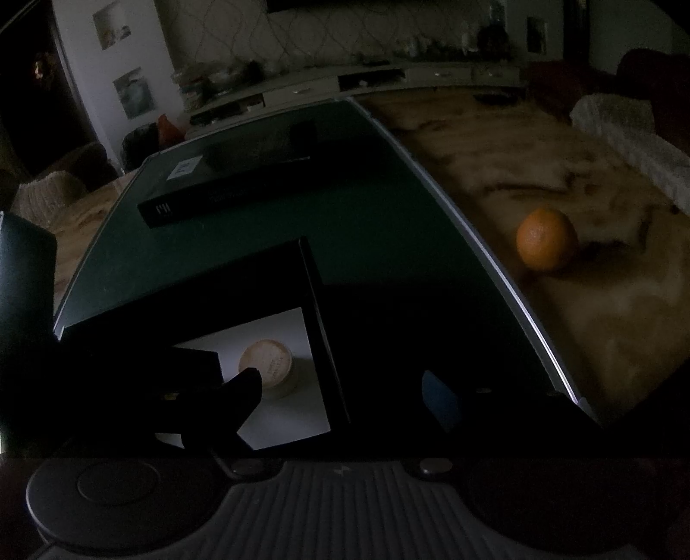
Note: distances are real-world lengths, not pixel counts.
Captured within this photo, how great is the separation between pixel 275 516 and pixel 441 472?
0.032 metres

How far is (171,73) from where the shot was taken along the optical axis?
58.51 inches

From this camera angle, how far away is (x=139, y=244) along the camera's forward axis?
0.406m

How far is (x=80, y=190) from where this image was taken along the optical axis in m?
1.022

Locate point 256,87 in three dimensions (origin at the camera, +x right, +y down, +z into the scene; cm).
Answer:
(-51.3, -125.7, 160.2)

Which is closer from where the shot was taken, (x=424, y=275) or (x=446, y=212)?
(x=424, y=275)

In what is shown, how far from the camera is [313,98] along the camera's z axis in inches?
65.33

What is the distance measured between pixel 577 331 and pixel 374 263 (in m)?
0.202

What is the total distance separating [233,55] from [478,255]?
2090 millimetres

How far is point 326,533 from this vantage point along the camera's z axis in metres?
0.039

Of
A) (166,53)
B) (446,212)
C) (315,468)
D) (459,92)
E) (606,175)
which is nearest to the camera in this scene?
(315,468)

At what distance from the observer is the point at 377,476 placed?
0.054 metres

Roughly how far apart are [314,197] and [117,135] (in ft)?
7.318

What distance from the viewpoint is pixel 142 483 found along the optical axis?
1.76 inches

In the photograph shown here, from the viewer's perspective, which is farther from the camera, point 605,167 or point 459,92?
point 459,92

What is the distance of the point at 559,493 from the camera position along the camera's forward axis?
1.58 inches

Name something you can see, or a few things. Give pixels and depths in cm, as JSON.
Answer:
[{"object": "pale cup", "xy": [266, 361], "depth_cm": 21.7}, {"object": "orange", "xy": [546, 239], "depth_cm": 24.4}]

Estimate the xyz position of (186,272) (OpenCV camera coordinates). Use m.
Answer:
(-0.178, -0.026, 0.339)
